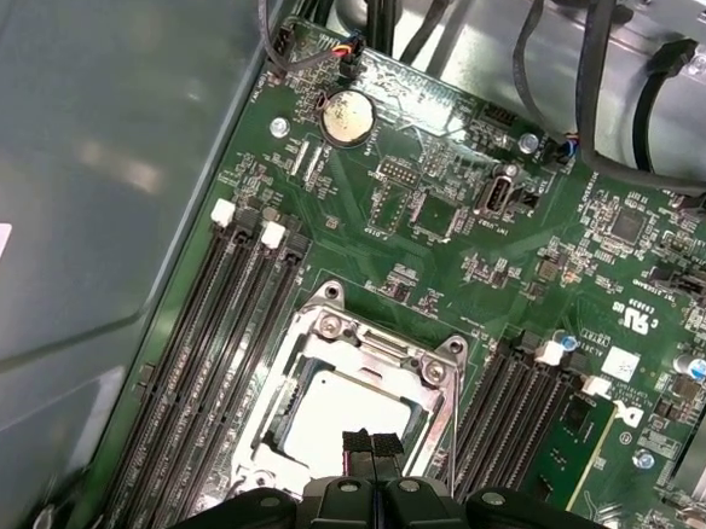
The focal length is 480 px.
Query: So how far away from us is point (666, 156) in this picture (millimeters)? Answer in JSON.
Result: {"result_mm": 208}
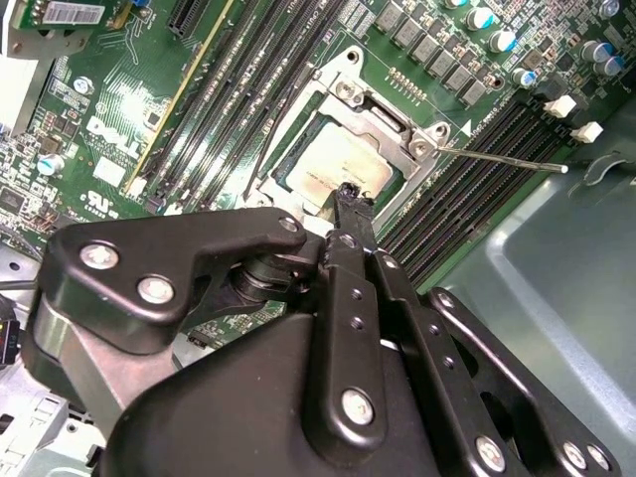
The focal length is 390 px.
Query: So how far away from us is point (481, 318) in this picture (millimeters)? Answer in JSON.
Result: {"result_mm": 195}
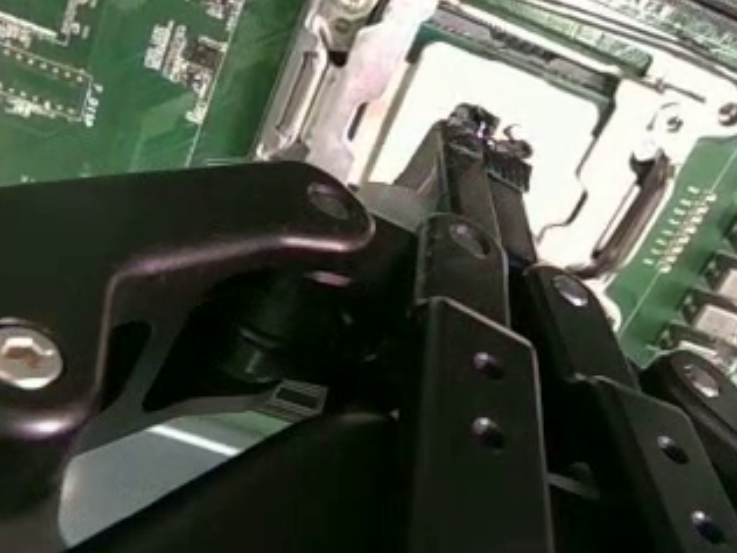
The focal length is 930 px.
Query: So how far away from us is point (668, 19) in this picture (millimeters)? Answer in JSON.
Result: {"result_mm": 179}
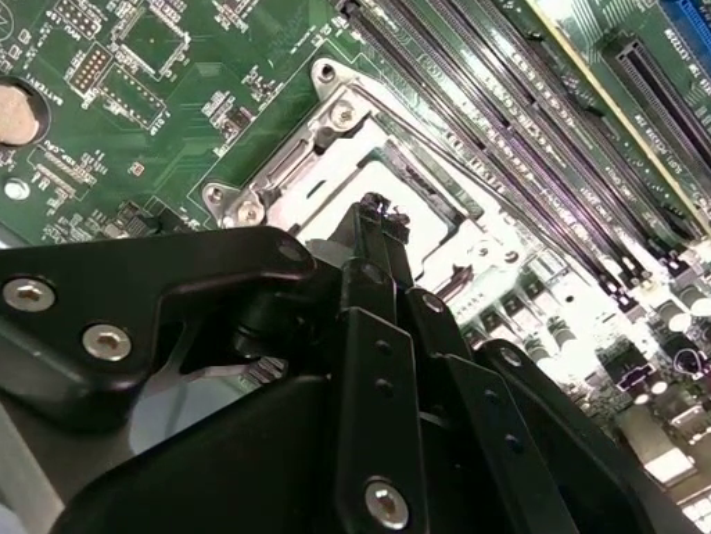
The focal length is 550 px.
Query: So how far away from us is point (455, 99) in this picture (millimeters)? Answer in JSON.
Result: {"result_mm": 176}
